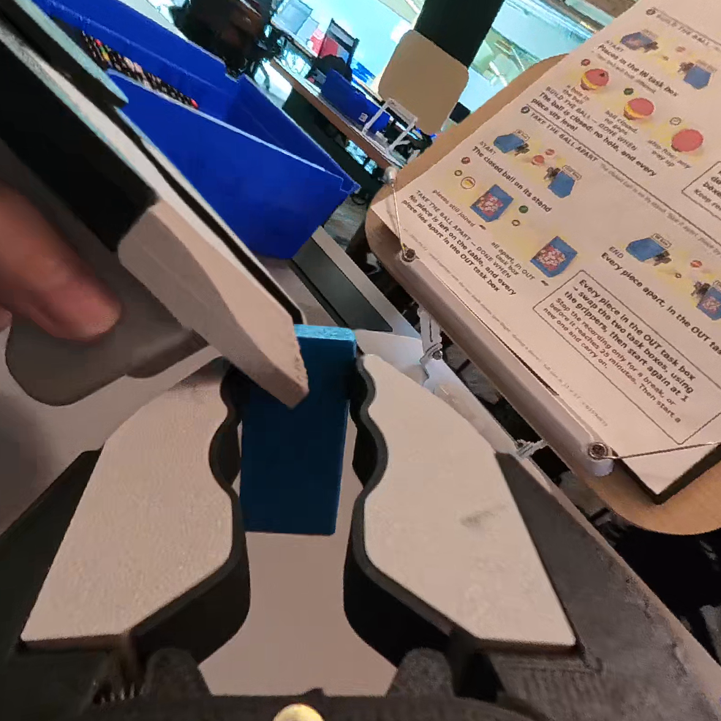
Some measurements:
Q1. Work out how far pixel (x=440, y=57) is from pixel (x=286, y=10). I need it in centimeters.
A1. 424.1

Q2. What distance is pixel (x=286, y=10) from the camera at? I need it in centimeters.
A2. 516.7

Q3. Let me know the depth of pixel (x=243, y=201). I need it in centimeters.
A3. 41.4

